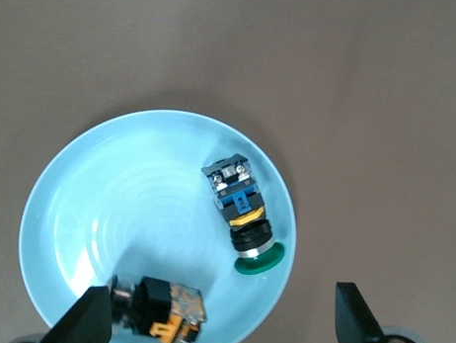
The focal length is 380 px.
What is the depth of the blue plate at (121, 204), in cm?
26.7
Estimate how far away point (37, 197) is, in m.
0.245
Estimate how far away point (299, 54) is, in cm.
28.3
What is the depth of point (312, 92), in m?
0.288
